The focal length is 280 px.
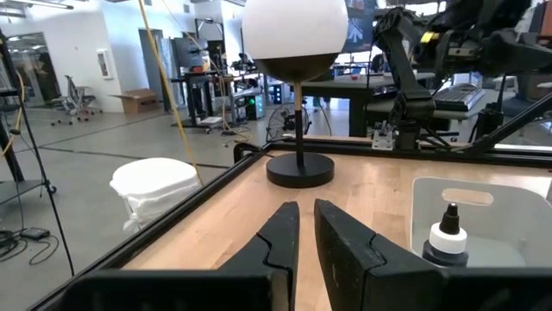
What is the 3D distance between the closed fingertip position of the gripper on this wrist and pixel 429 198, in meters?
0.34

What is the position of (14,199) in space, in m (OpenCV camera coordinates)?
(-2.390, 0.376, 2.504)

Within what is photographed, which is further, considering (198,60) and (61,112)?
(61,112)

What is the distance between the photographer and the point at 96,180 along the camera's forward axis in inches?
111.07

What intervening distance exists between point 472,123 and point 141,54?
6.49 m

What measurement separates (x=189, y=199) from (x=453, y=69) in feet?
1.60

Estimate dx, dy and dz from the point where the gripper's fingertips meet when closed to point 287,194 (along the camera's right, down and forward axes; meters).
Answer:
(0.009, 0.052, 0.441)

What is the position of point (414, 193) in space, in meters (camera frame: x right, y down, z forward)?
(0.192, 0.050, 0.391)

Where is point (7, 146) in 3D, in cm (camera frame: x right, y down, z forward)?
(-240.1, -10.6, 245.3)

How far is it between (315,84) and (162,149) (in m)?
2.92

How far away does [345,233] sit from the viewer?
0.248 feet

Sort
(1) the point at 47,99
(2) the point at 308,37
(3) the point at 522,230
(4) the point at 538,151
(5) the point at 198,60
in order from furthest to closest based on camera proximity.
1. (1) the point at 47,99
2. (5) the point at 198,60
3. (4) the point at 538,151
4. (2) the point at 308,37
5. (3) the point at 522,230

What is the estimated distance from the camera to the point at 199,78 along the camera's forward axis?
4176 millimetres

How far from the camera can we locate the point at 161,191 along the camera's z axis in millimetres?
1197

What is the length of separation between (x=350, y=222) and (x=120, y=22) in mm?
6774

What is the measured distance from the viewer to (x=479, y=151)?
0.67 m

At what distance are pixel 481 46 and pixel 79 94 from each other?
6806mm

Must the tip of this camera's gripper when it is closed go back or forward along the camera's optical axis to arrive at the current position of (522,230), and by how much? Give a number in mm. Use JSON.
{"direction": "forward", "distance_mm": 220}

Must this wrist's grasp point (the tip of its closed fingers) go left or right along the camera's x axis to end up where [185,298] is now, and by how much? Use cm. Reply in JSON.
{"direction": "left", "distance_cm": 2.2}

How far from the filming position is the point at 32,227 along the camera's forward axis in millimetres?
2059

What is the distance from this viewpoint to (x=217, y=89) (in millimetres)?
4744

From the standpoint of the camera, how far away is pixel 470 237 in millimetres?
385

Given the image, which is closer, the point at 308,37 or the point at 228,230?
the point at 228,230

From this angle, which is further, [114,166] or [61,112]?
[61,112]

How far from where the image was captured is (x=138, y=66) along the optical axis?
5.87 meters

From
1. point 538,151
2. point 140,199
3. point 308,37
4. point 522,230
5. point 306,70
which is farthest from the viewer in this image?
point 140,199

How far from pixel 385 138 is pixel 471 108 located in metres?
0.35
